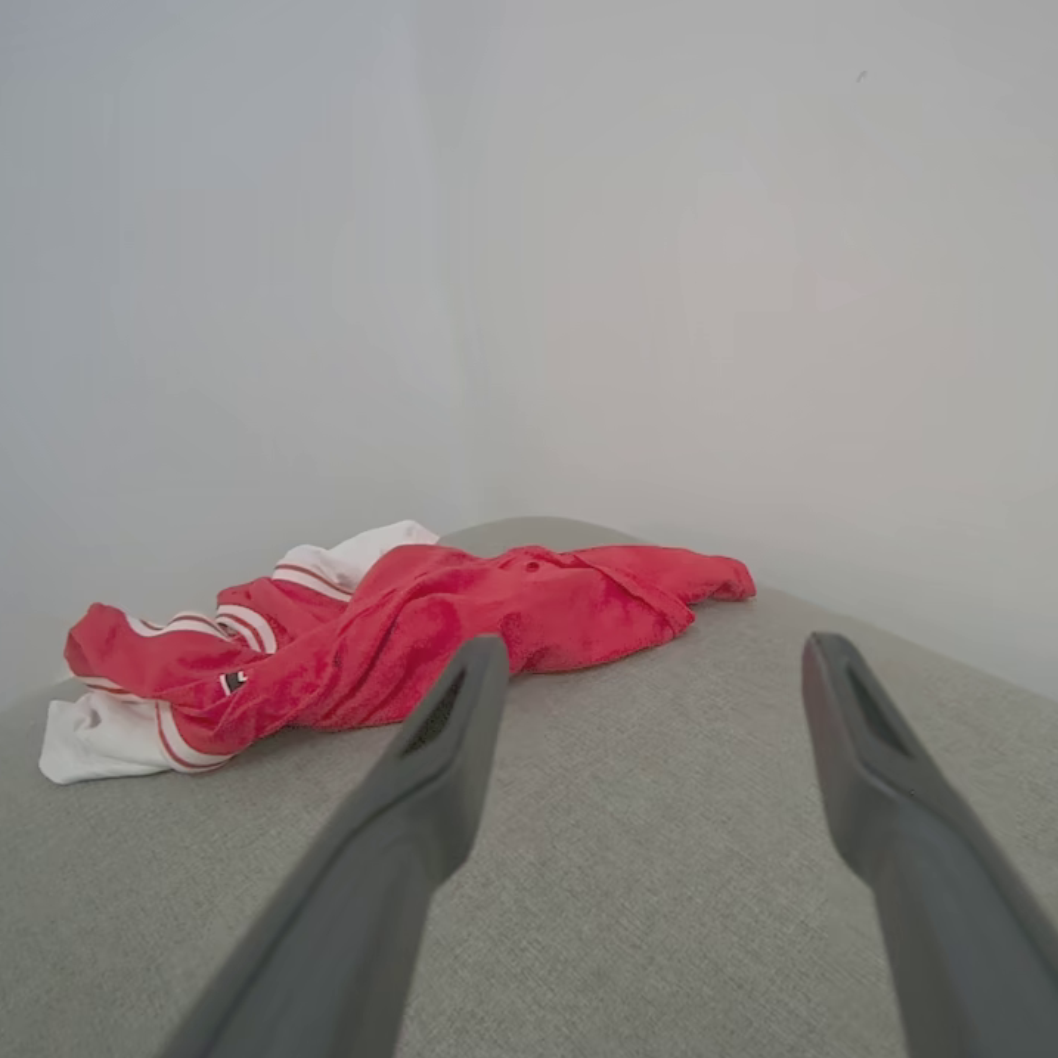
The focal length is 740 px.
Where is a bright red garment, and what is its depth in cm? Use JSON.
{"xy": [320, 661], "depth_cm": 37.4}
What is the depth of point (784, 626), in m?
0.47
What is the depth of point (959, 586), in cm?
57.5
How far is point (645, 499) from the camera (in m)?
0.80
